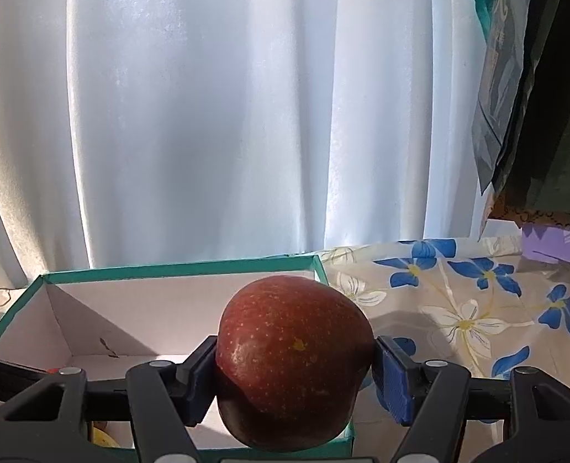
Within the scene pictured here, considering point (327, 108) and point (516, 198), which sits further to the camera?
point (327, 108)

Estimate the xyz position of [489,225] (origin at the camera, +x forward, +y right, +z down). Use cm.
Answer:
(59.2, 32.1, -1.1)

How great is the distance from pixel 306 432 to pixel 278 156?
1.523 ft

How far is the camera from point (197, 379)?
102mm

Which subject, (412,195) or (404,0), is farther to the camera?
(412,195)

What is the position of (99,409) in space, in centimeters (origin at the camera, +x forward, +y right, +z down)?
(8.2, -4.3, 4.0)

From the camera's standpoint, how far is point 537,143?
1.098 feet

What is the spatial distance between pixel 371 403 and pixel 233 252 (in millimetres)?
325

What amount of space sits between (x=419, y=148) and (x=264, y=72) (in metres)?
0.233

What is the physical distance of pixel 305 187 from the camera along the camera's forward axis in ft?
1.861

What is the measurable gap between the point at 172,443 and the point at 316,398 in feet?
0.176

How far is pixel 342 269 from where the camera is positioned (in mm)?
542

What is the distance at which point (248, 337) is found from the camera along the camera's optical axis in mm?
111

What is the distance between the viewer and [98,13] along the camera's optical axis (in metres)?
0.408

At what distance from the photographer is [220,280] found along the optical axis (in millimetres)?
377

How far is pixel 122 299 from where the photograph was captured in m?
0.384

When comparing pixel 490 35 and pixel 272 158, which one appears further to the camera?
pixel 272 158

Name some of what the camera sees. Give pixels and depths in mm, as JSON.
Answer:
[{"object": "floral cloth", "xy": [541, 316], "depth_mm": 409}, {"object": "red apple", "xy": [294, 363], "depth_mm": 107}]
